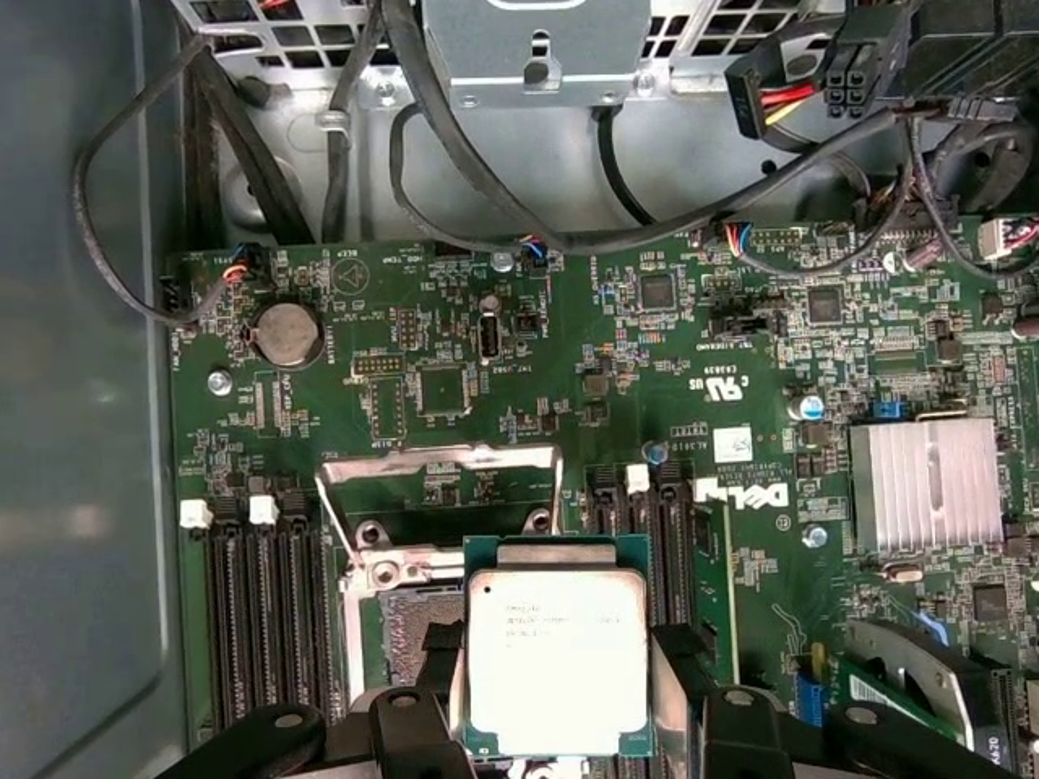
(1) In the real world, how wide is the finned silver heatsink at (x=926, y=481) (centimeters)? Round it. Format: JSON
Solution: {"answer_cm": 5}
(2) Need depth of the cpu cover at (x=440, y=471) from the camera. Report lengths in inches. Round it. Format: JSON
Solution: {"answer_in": 8}
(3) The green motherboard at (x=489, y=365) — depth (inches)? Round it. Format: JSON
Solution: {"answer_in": 8}
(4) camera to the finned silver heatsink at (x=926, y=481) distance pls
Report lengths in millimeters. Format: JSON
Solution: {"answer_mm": 208}
